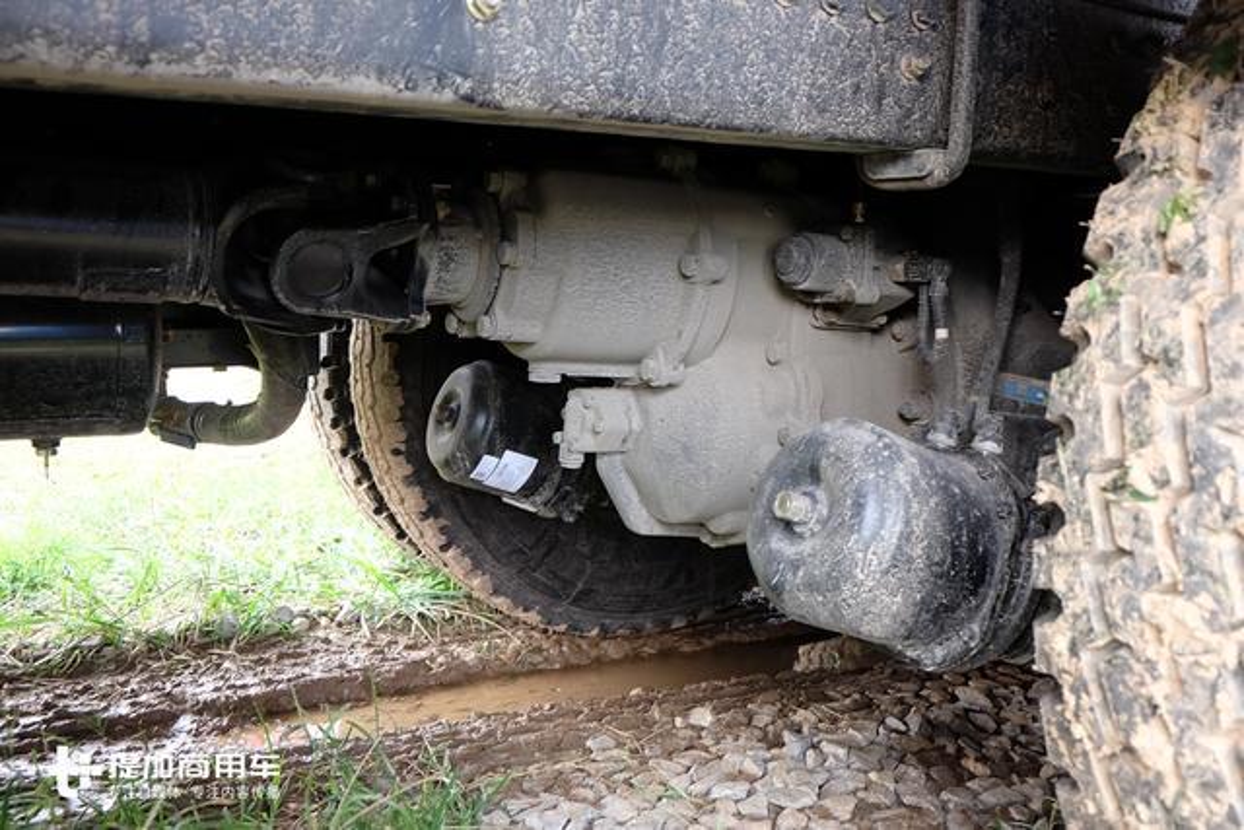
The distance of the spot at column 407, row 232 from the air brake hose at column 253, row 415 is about 45 centimetres.
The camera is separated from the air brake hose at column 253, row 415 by 212 centimetres.
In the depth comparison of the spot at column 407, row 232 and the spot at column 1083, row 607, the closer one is the spot at column 1083, row 607.
